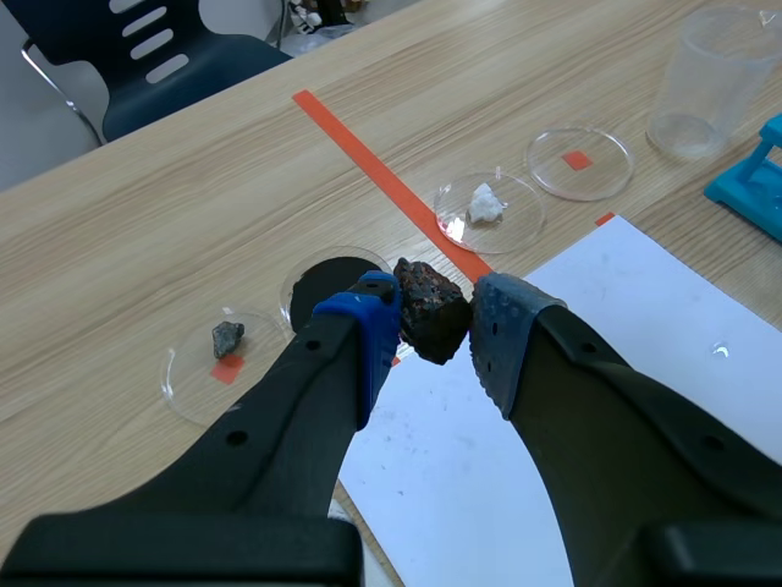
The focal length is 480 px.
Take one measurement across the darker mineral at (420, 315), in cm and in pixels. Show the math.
Actual span ≈ 2.5 cm
Endpoints: (403, 339), (447, 279)
Span in pixels = sqrt((447 - 403)^2 + (339 - 279)^2) = 74 px
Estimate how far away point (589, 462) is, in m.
0.094
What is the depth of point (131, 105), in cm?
101.1
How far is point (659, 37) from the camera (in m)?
0.511
